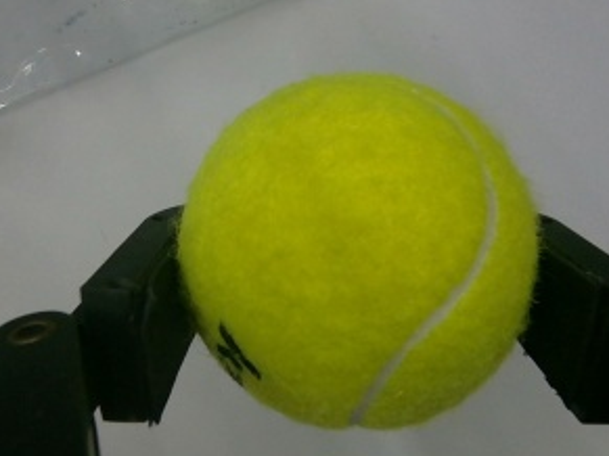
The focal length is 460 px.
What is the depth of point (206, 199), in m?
0.072
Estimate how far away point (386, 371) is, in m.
0.063
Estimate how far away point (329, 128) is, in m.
0.067
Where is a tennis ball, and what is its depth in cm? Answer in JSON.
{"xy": [356, 252], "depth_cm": 6.2}
